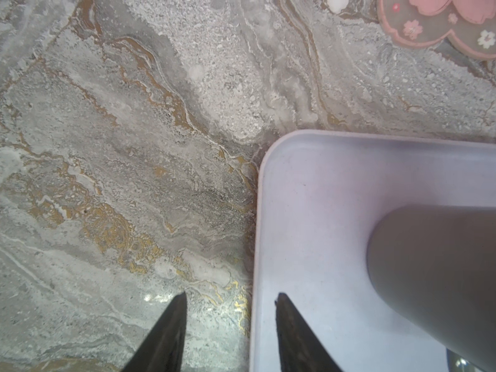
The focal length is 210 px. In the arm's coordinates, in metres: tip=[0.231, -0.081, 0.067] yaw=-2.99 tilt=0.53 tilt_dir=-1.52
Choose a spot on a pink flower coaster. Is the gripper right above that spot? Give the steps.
Pink flower coaster: pixel (479, 24)
Going straight down, the gripper lands at: (224, 264)
Offset right in the picture ≈ 0.210 m
Offset up in the picture ≈ 0.176 m
Picture right, in the arm's axes = (cos(yaw), sin(yaw)) = (cos(-2.99), sin(-2.99)) = (-0.989, -0.151)
Picture up, in the arm's axes = (-sin(yaw), cos(yaw)) = (0.151, -0.989)
Move = offset right · picture right + offset up · picture up = 0.210 · (-0.989, -0.151) + 0.176 · (0.151, -0.989) = (-0.181, -0.206) m
Goal = tip + move = (0.231, -0.081) + (-0.181, -0.206) = (0.050, -0.287) m
Distance to move = √((-0.181)² + (-0.206)²) = 0.274 m
Lined up (within 0.02 m)? 0.274 ≥ 0.02, so no
